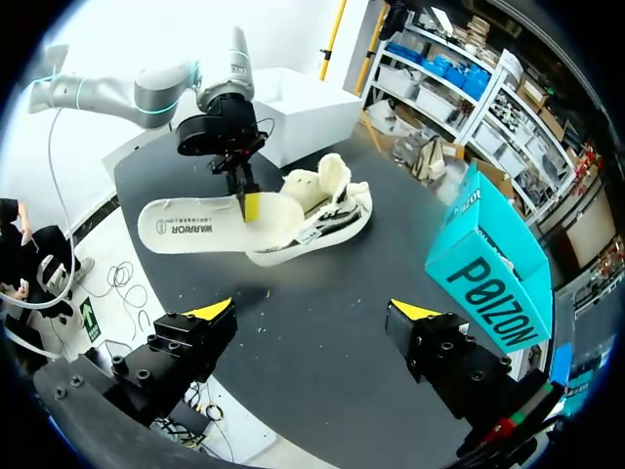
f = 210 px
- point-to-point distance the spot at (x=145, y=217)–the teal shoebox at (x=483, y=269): 516 mm
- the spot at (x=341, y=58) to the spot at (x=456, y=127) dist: 1408 mm
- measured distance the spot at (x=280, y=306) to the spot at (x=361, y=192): 239 mm
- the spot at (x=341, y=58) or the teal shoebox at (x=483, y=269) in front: the teal shoebox at (x=483, y=269)
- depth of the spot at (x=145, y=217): 180 mm
